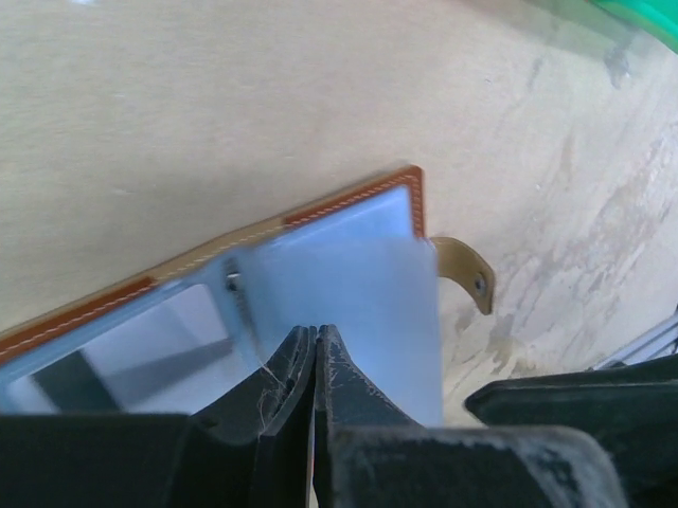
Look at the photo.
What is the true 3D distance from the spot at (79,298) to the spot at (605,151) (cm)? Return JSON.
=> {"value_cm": 29.7}
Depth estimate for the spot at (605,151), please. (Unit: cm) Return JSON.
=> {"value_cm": 28.4}
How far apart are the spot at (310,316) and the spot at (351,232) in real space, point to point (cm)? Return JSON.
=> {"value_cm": 3.5}
